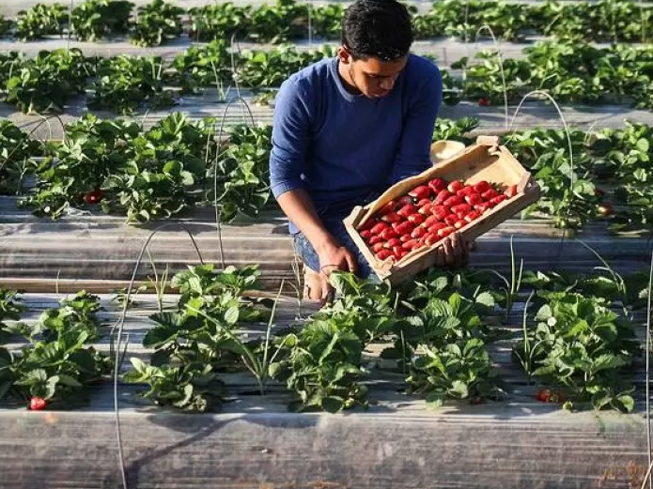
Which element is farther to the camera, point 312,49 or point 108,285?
point 312,49

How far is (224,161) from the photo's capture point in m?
4.88

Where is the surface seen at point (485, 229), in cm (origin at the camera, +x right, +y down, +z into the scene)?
(55, -5, 365)

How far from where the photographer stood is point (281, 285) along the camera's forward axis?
12.8 ft

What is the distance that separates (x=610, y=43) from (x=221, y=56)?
300cm

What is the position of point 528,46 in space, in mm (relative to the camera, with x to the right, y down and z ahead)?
(1449, -1423, 7603)

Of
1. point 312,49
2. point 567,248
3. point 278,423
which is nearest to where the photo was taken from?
point 278,423

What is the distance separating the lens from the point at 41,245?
444cm

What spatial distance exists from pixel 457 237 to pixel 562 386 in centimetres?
62

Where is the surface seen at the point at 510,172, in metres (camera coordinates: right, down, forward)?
(0.66, -0.26, 3.83)

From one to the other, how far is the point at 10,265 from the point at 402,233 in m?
1.69

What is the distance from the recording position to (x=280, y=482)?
9.72 ft

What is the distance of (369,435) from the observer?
3.03 metres

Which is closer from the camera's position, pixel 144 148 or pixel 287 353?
pixel 287 353

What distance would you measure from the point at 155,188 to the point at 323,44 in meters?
3.13

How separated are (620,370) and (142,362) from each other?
1.50m

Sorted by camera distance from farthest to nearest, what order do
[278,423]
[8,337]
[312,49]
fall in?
[312,49], [8,337], [278,423]

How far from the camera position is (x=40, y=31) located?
7981mm

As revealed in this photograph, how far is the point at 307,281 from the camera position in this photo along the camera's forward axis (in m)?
4.07

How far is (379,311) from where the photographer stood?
3.50 meters

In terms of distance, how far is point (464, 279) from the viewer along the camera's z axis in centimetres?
367

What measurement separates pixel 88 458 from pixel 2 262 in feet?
5.28

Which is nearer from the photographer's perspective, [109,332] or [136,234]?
[109,332]
